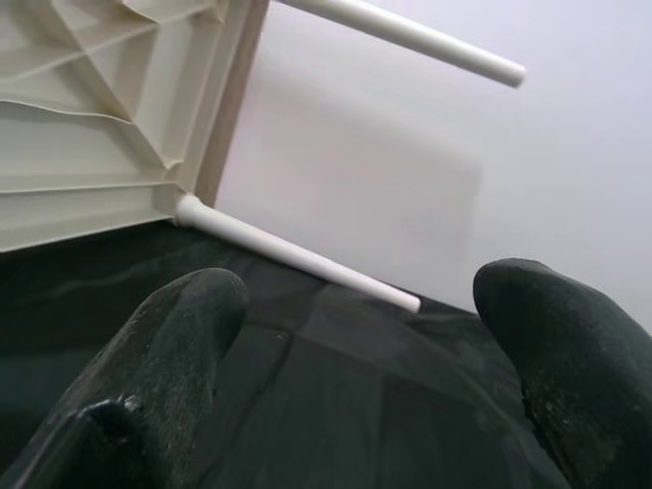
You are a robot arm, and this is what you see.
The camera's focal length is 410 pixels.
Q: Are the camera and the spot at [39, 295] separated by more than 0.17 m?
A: Yes.
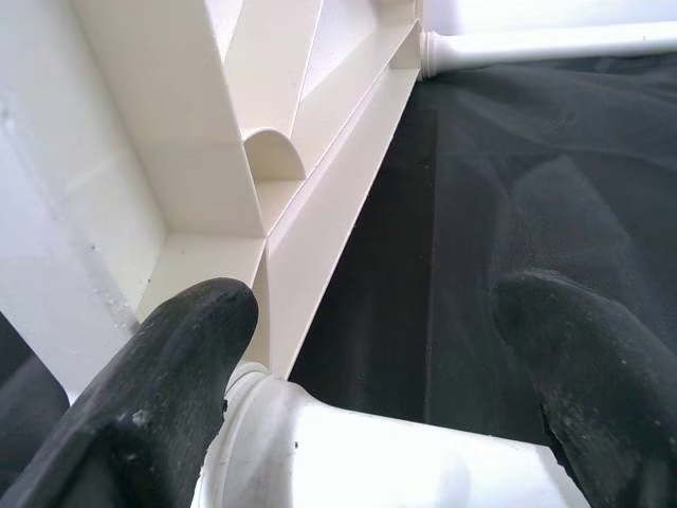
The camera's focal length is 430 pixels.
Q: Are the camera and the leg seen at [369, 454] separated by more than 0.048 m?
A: Yes.
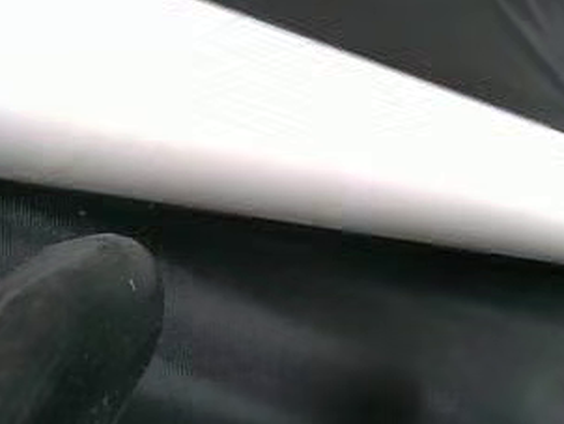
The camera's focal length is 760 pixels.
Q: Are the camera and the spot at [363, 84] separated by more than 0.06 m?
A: Yes.
